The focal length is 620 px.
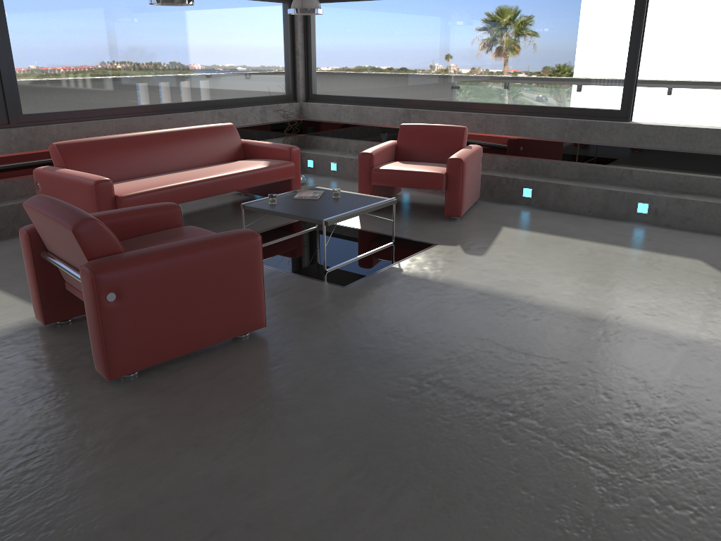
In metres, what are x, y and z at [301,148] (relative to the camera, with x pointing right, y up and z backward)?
(-0.90, 1.84, -9.44)

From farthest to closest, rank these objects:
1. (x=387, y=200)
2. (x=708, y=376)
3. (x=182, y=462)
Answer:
(x=387, y=200) → (x=708, y=376) → (x=182, y=462)

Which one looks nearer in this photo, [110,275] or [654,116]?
[110,275]

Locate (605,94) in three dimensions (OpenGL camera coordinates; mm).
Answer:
(2740, 1975, -6993)

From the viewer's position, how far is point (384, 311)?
4.31 metres

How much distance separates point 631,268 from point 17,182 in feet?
19.3

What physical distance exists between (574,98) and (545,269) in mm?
3010

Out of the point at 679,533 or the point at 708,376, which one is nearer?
the point at 679,533

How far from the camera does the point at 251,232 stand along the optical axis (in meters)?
3.74

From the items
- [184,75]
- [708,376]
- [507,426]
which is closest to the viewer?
[507,426]

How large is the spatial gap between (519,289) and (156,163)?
4000 millimetres

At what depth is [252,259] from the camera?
147 inches

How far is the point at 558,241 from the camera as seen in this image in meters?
5.89

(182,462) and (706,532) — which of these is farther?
(182,462)

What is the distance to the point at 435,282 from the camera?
4.85 metres

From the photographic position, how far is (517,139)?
24.8 ft

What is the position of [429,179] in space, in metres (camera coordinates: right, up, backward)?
(0.72, 0.95, -6.47)

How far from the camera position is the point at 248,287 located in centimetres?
376

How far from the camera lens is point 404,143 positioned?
24.1ft

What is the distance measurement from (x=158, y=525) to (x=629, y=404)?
2292mm

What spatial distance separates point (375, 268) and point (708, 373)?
2.54m

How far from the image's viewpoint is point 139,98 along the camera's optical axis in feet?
24.2

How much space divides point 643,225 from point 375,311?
365cm
